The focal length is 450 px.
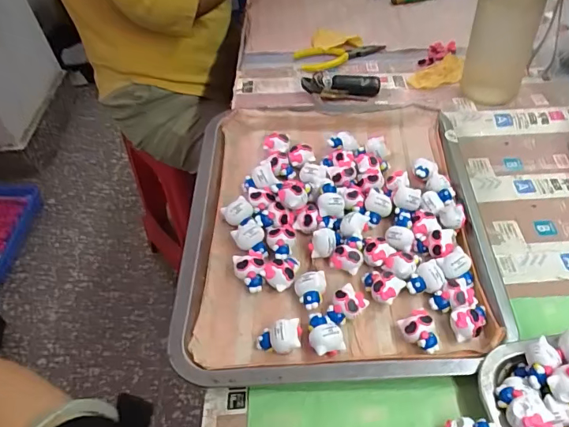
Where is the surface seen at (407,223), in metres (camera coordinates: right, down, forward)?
(0.109, 0.009, 0.390)

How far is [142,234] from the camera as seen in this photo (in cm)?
154.7

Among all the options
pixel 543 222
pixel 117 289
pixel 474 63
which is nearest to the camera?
pixel 543 222

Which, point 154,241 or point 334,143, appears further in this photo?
point 154,241

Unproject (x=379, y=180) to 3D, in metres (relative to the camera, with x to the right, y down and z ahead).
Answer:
(0.093, -0.032, 0.432)

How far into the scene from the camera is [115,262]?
4.862 feet

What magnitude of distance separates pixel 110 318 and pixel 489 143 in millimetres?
1172

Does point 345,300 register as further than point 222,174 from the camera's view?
No

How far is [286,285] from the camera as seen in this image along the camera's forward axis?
0.37 meters

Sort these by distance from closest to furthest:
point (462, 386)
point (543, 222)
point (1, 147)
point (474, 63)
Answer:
point (462, 386)
point (543, 222)
point (474, 63)
point (1, 147)

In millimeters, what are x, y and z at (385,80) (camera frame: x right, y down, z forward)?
(131, -170, 580)

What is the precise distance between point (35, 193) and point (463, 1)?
5.157 ft

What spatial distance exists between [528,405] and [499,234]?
0.631 ft

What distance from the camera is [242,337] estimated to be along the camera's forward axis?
35.2 cm

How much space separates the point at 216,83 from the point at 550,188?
0.66 metres

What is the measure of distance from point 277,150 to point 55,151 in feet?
5.67

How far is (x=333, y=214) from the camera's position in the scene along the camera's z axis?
0.41 m

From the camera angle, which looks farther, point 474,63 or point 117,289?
point 117,289

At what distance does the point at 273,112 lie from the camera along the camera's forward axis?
51.1cm

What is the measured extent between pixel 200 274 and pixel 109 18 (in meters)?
0.63

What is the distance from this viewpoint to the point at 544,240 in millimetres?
401

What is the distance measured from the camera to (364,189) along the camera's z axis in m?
0.43

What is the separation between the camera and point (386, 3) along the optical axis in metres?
0.78
